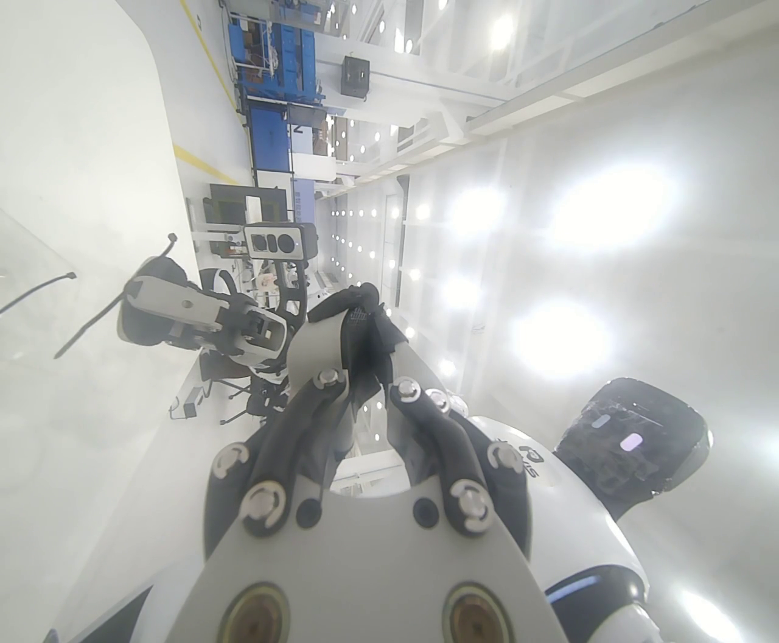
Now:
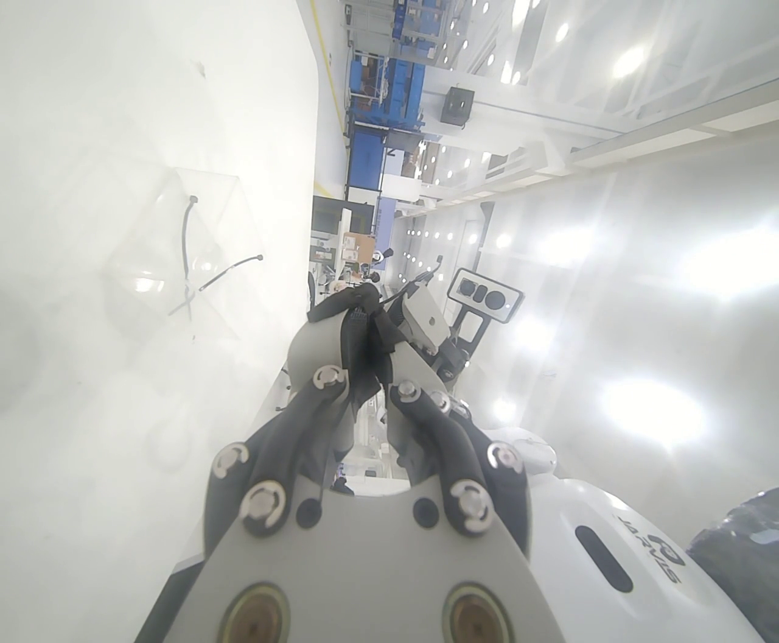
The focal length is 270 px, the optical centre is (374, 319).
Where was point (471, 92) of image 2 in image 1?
[366, 62]
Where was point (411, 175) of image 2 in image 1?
[324, 153]
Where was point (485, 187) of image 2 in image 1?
[398, 160]
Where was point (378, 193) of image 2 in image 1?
[291, 175]
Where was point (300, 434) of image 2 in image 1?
on the gripper
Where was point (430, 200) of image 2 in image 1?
[348, 178]
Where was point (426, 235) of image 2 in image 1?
[351, 215]
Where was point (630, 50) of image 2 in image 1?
[501, 20]
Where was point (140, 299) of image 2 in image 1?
out of view
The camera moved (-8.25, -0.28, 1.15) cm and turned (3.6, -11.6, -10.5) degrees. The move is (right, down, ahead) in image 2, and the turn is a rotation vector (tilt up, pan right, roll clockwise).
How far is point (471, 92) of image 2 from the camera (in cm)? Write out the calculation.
Same point in image 1: (366, 62)
Lens distortion: small
With the camera's turn undone = (366, 62) rotated by (-3.6, 11.6, 10.5) degrees = (465, 93)
Shift in x = 465 − 471 = -6 px, too small to triangulate
Estimated depth ≈ 418.6 cm
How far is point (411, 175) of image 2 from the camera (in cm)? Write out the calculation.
Same point in image 1: (324, 153)
Lens distortion: small
With the camera's turn undone = (324, 153) rotated by (-3.6, 11.6, 10.5) degrees = (408, 175)
Shift in x = 408 − 411 = -3 px, too small to triangulate
Estimated depth ≈ 592.9 cm
